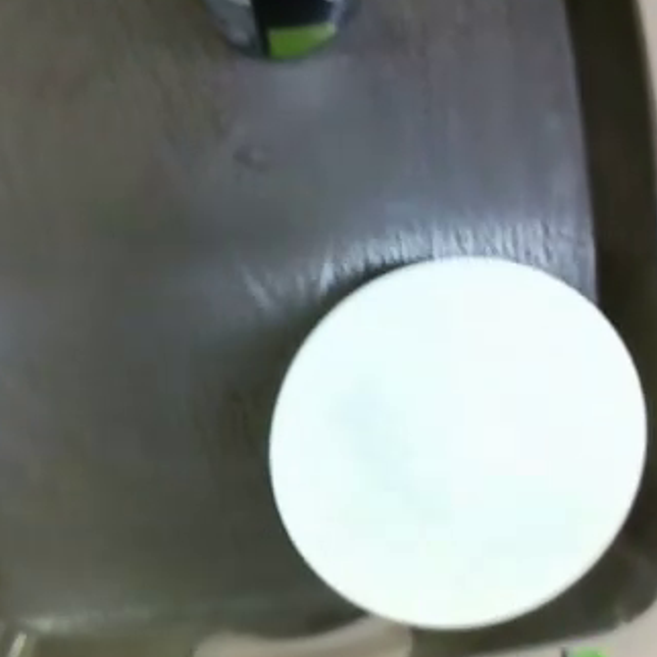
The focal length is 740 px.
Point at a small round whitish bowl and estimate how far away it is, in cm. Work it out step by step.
Position in the image: (456, 445)
Edges: (270, 443), (645, 443)
Span in pixels = 645 − 270 = 375 px
Actual span ≈ 11.3 cm
Depth = focal length × actual span / span in pixels = 740 × 11.3 / 375 = 22.3 cm
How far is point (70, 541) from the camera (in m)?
0.262
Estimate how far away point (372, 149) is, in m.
0.241
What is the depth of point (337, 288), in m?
0.250
